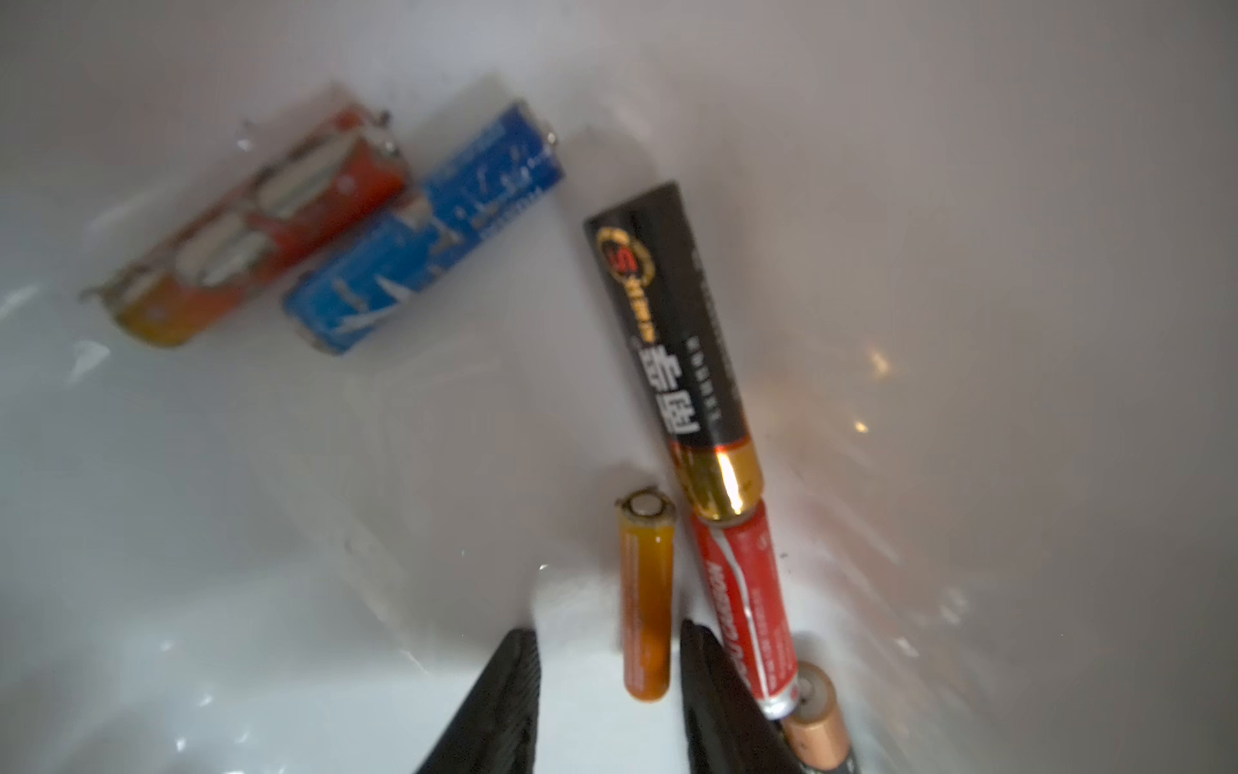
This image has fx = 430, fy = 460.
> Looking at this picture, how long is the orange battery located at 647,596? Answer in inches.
1.9
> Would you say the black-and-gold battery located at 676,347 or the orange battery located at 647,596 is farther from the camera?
orange battery
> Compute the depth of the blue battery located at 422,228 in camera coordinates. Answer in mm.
59
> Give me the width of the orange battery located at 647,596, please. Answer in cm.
1.1
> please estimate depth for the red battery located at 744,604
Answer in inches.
3.4
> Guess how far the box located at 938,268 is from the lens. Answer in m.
0.074
